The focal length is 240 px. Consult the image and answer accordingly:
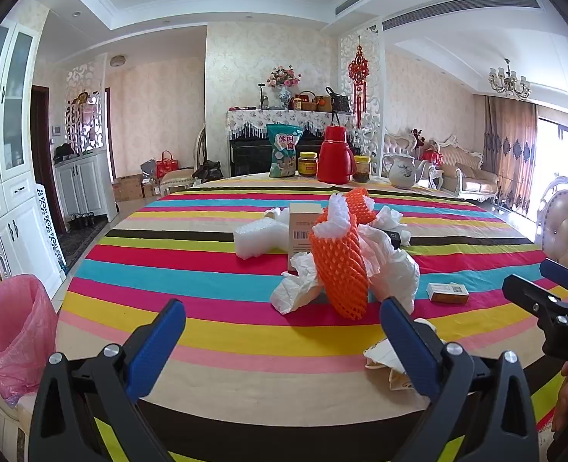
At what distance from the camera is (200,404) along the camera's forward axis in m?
0.160

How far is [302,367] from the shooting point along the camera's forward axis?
20.6cm

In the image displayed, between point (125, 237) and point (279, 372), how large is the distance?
0.479 m

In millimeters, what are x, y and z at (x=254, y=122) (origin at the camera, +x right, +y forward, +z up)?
(-319, 2364, 1180)

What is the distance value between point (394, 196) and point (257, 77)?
8.291 feet

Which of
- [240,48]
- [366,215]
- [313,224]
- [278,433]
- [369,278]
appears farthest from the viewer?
[240,48]

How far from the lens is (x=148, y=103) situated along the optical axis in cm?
314.0

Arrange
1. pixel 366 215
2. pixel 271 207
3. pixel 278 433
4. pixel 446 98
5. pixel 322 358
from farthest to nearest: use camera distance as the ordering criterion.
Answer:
pixel 446 98, pixel 271 207, pixel 366 215, pixel 322 358, pixel 278 433

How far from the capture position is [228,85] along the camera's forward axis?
7.876 feet

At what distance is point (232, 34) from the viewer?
212.8 centimetres

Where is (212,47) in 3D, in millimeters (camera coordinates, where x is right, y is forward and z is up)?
(-867, 2137, 2237)

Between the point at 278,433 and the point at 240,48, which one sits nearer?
the point at 278,433

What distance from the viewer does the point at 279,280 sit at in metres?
0.346

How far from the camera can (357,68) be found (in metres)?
2.273

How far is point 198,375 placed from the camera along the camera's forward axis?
0.622 feet

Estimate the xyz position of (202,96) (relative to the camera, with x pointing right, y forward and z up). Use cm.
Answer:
(-138.0, 337.7, 228.5)

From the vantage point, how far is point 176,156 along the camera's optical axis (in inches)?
144.88

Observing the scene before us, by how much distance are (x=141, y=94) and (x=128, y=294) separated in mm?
4320

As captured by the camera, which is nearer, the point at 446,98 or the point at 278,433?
the point at 278,433

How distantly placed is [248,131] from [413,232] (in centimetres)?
227.5

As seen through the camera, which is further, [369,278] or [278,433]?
[369,278]

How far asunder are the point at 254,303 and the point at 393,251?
18.9cm

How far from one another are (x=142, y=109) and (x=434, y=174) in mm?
4838
